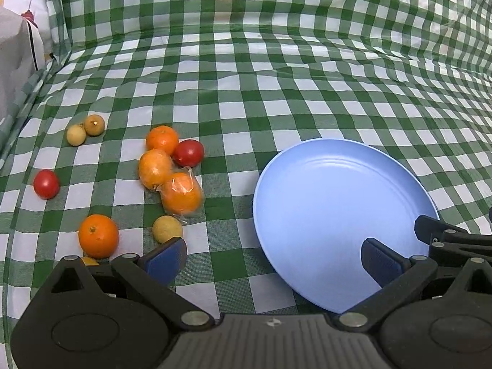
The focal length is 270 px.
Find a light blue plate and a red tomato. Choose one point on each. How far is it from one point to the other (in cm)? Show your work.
Light blue plate: at (326, 195), depth ≈ 27.5 cm
Red tomato: at (189, 151), depth ≈ 26.7 cm
Gap across the image ≈ 14.8 cm
Depth gap = 27.5 - 26.7 = 0.8 cm
Total distance = √(gap across the image² + depth gap²) = √(14.8² + 0.8²) = 14.8 cm
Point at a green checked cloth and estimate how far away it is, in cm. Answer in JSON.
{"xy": [256, 43], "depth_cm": 45.4}
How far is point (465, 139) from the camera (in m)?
0.404
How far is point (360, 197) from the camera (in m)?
0.280
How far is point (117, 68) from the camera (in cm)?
36.2
